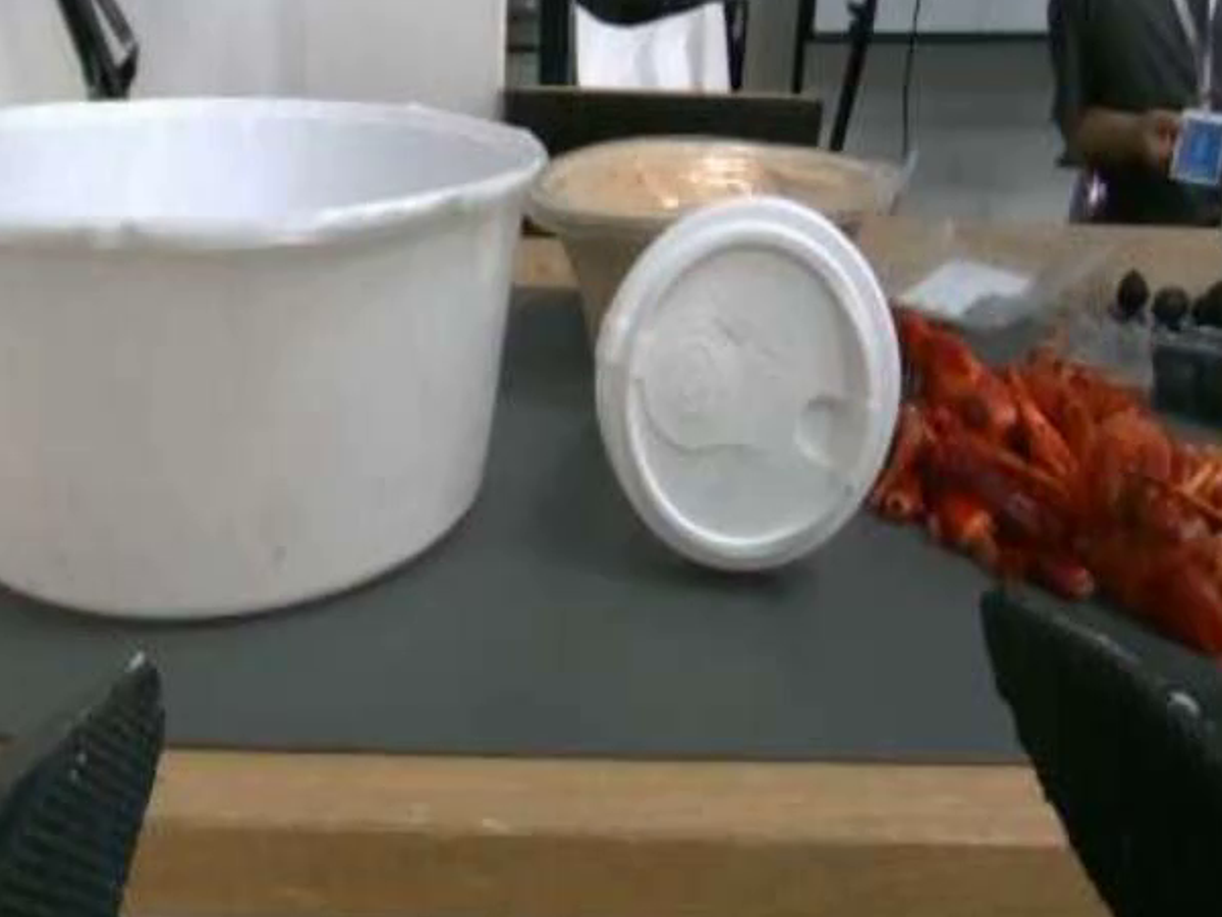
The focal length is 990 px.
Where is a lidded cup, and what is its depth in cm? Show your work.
Pixel: (744, 384)
Endpoints: (597, 423), (896, 348)
Apparent size = sqrt((896 - 597)^2 + (423 - 348)^2) = 308 px
Actual size: about 9.2 cm
Depth = focal length * actual size / apparent size = 990 * 9.2 / 308 = 29.6 cm
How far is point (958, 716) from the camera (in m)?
0.272
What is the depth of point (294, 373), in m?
0.271
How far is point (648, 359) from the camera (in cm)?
30.5
